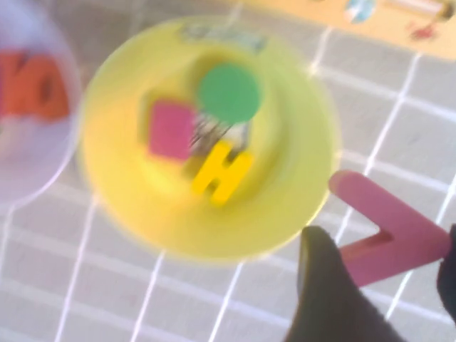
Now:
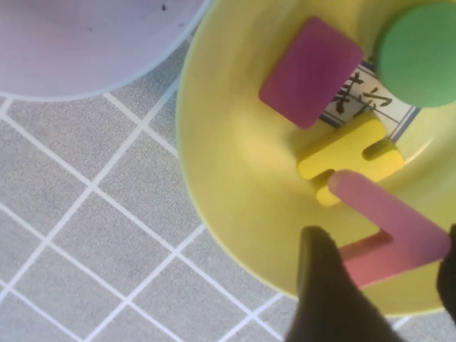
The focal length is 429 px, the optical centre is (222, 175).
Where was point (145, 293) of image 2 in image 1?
[149, 313]
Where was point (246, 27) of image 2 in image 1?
[123, 118]
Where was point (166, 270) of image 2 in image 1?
[154, 290]
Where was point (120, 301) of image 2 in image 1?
[135, 326]
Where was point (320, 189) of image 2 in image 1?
[213, 194]
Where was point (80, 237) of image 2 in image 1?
[90, 290]
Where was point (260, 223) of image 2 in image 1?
[182, 228]
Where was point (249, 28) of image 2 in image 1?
[126, 117]
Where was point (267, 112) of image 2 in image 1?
[165, 160]
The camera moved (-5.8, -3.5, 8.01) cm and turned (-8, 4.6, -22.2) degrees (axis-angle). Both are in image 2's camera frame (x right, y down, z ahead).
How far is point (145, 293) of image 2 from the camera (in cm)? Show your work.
Same point in image 1: (149, 313)
Lens distortion: small
Without the rotation = (149, 313) rotated by (8, -4.6, 22.2) degrees = (81, 209)
Parallax in y = 209 - 293 = -84 px
Pixels from centre = 209 - 175 = 34 px
Depth = (focal length · move down - pixels from centre · move ahead) / parallax = (429 · (-3.5) - 34 · 8.01) / (-84) = (-1501.5 - 272.34) / (-84) = -1773.84 / (-84) = 21.1 cm
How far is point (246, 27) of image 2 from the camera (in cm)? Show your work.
Same point in image 1: (123, 118)
Lens distortion: small
Without the rotation = (123, 118) rotated by (8, -4.6, 22.2) degrees = (125, 13)
Parallax in x = 125 - 246 = -121 px
Pixels from centre = 125 - 222 = -97 px
Depth = (focal length · move right - pixels from centre · move ahead) / parallax = (429 · (-5.8) - (-97) · 8.01) / (-121) = (-2488.2 - (-776.97)) / (-121) = -1711.23 / (-121) = 14.1 cm
